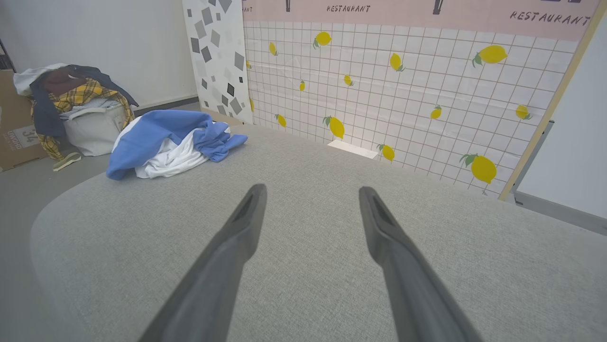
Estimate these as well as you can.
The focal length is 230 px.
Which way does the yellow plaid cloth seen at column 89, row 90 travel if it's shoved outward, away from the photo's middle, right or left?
Left.
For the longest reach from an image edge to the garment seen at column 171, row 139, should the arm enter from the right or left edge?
Right.
